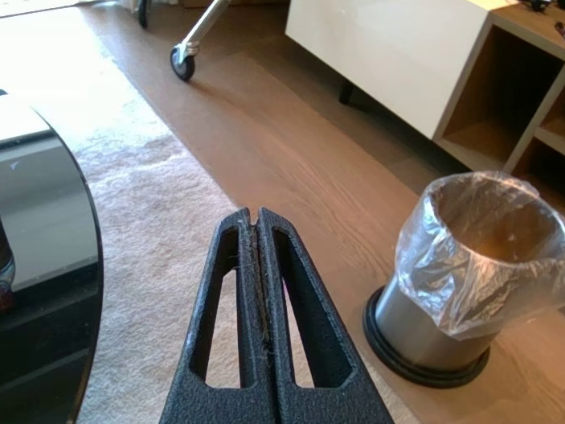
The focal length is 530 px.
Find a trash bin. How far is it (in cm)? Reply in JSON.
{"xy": [477, 279], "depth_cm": 68.9}
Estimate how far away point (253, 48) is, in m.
1.760
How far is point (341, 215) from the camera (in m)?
1.209
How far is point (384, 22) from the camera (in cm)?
123.4
